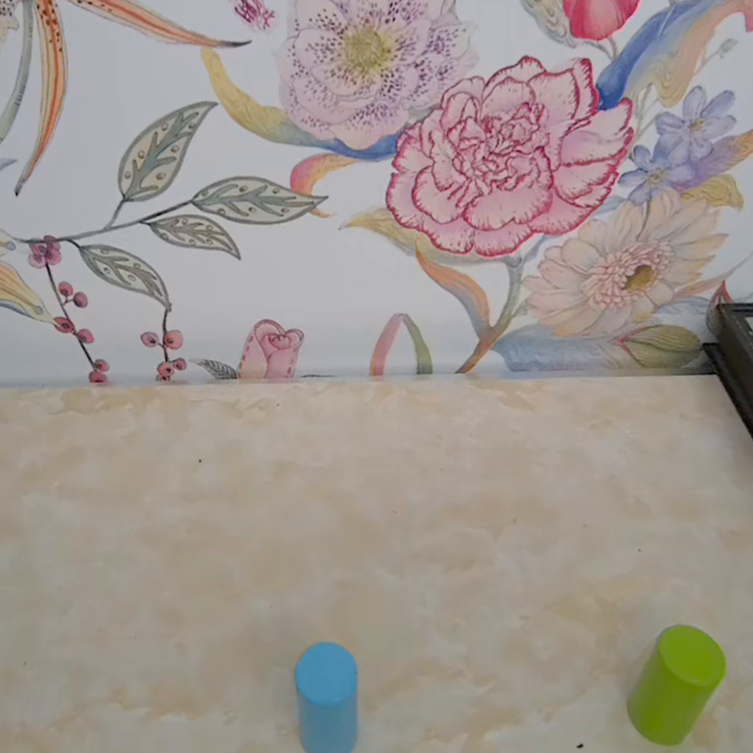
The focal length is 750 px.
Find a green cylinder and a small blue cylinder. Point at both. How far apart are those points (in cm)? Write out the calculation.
Green cylinder: at (680, 677), depth ~ 34.0 cm
Small blue cylinder: at (326, 672), depth ~ 34.6 cm
Difference in the image plane ~ 16.2 cm
Depth difference = 34.6 - 34.0 = 0.6 cm
Distance = sqrt(difference in the image plane**2 + depth difference**2) = sqrt(16.2**2 + 0.6**2) = 16.2 cm
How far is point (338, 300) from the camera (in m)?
0.57
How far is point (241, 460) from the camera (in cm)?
52.5
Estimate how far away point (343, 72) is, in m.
0.46
